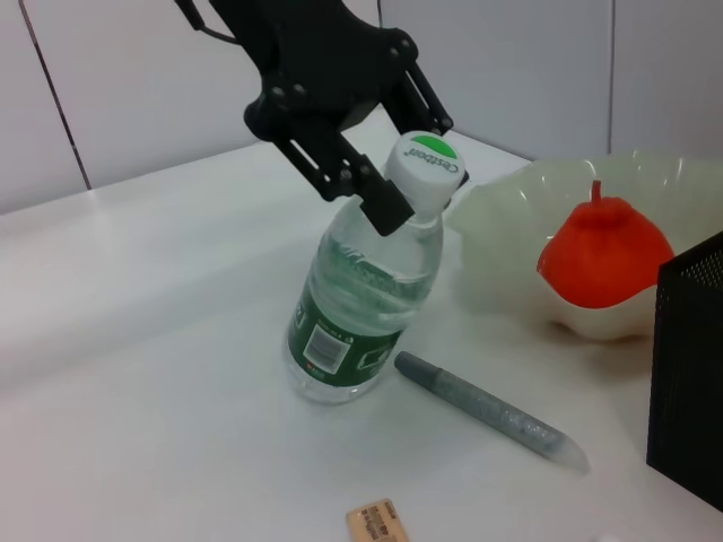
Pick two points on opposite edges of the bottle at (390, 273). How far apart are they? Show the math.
Real size ~ 5.9 cm
Edge pixels: (320, 245), (429, 289)
Size in pixels = sqrt((429 - 320)**2 + (289 - 245)**2) = 118 px
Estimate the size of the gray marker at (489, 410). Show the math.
Real size ~ 12.5 cm
Edge pixels: (396, 361), (587, 463)
Size in pixels = sqrt((587 - 396)**2 + (463 - 361)**2) = 217 px
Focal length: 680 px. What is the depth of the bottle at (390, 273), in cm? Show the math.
Depth = focal length * real size / size in pixels = 680 * 5.9 / 118 = 34.0 cm
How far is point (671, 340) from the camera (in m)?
0.287
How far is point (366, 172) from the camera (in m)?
0.295
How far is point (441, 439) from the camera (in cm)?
36.4
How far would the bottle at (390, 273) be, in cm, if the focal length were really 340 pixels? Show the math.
Depth = focal length * real size / size in pixels = 340 * 5.9 / 118 = 17.0 cm
